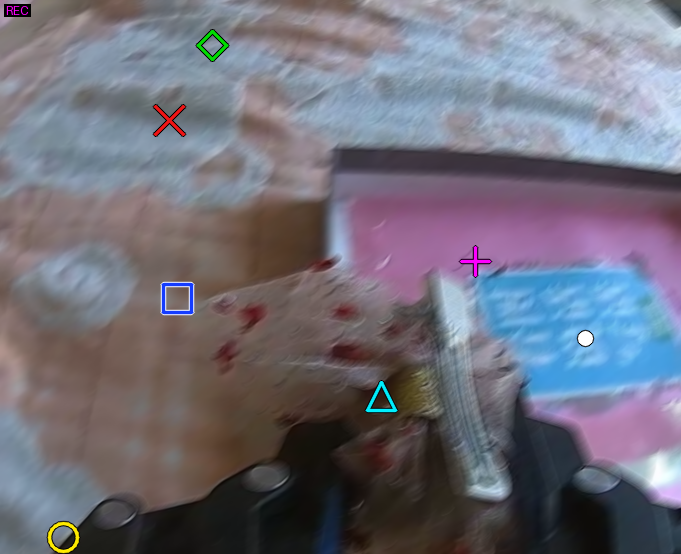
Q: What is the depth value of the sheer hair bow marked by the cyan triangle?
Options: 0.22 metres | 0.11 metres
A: 0.11 metres
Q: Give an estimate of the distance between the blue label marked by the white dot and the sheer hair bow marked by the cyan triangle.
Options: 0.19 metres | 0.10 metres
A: 0.19 metres
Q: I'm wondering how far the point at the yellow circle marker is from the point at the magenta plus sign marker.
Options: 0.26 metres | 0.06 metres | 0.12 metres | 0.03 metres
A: 0.26 metres
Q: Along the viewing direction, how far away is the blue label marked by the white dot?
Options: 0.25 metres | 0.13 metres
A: 0.25 metres
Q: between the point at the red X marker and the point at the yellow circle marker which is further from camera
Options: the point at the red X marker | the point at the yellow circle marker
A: the point at the red X marker
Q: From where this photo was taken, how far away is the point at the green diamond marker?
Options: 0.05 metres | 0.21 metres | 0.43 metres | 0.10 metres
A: 0.43 metres
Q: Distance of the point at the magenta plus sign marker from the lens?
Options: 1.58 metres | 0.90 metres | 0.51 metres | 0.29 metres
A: 0.29 metres
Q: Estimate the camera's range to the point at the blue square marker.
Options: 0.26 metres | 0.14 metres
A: 0.26 metres
